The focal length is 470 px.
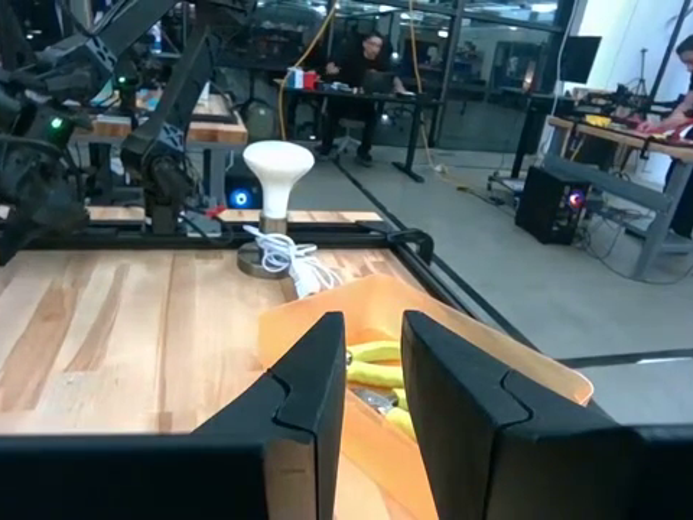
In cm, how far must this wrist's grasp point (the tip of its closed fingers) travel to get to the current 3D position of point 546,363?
37.1

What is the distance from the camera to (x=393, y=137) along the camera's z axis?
4.91 m

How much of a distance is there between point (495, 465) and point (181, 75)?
68.4 cm

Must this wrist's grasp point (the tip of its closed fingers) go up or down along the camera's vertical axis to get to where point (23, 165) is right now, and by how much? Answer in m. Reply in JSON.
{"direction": "up", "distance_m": 0.125}

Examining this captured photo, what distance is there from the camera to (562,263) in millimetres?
3059

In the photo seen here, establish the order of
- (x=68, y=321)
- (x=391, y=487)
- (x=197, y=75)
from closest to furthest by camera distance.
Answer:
(x=391, y=487)
(x=68, y=321)
(x=197, y=75)

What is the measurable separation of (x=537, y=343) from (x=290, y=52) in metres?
3.22

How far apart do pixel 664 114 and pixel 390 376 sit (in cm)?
366.6

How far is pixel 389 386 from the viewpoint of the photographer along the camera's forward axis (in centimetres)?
45.4

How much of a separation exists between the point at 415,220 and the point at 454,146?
6.631 feet

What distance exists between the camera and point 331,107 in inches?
172.91

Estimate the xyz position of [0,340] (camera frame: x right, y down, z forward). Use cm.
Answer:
(-34.7, 8.0, 46.1)

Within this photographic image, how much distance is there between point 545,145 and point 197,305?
4275 millimetres

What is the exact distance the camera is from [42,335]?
474 millimetres

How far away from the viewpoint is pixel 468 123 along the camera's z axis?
5038 mm

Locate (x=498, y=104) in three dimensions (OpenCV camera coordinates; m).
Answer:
(1.604, -1.640, 4.972)

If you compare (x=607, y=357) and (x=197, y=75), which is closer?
(x=197, y=75)

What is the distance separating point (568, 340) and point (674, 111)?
75.63 inches

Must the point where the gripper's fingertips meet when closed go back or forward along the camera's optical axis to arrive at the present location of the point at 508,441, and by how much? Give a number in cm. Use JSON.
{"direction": "back", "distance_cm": 4.8}

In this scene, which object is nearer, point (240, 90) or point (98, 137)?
point (98, 137)

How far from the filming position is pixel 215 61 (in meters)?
0.66

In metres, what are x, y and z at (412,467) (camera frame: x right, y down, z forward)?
(0.045, 0.144, 0.330)

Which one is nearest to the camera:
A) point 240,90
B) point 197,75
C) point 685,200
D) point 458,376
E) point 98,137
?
point 458,376

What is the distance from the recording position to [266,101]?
4015mm

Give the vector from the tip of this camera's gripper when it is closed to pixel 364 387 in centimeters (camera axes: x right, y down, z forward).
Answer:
(0.9, 10.7, 35.0)

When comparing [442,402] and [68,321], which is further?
[68,321]

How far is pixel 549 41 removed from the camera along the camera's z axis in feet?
15.24
